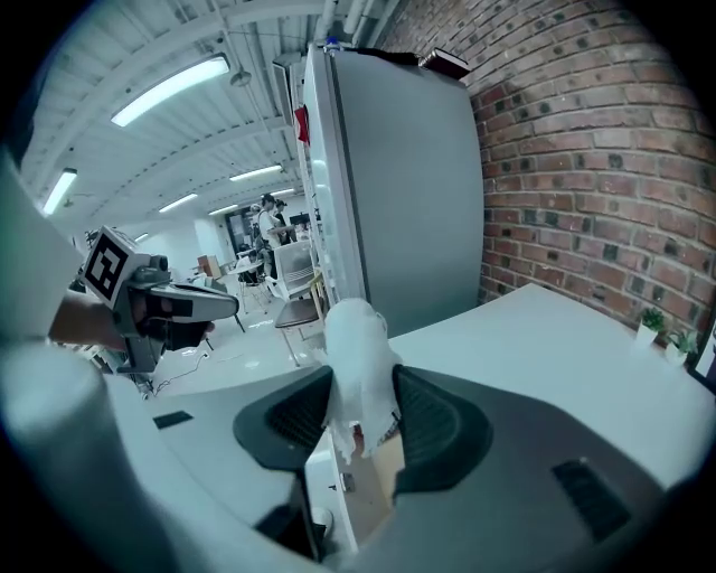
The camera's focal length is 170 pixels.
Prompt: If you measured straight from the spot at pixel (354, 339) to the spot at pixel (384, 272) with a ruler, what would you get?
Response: Roughly 14.8 inches.

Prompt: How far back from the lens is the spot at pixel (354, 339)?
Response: Roughly 4.0 inches.

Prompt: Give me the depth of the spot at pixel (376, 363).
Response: Roughly 3.7 inches.

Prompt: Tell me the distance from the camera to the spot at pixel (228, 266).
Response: Roughly 144.5 inches.

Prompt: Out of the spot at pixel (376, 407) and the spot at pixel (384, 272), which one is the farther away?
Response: The spot at pixel (384, 272).

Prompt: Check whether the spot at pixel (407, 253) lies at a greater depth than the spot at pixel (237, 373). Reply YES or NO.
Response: NO.

